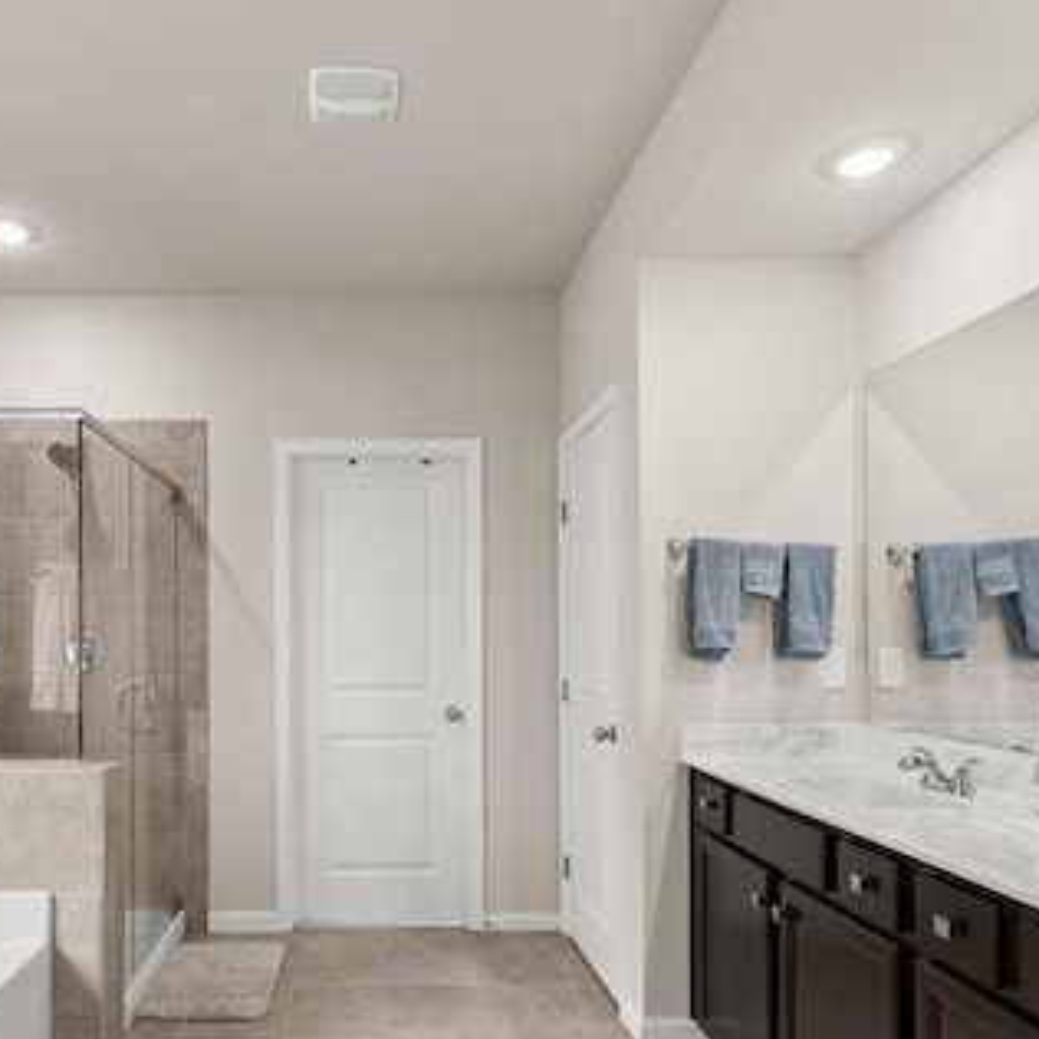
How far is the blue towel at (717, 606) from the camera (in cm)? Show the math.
Edges: (713, 538), (713, 659)
Actual size ≈ 34.0 cm
Size in pixels = 659 - 538 = 121 px
Focal length ≈ 1110 px
Depth = focal length × actual size / size in pixels = 1110 × 34.0 / 121 = 311.9 cm
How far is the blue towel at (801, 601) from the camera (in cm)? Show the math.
Edges: (806, 543), (803, 660)
Actual size ≈ 33.1 cm
Size in pixels = √((806 - 803)² + (660 - 543)²) = 117 px
Depth = focal length × actual size / size in pixels = 1110 × 33.1 / 117 = 314.0 cm
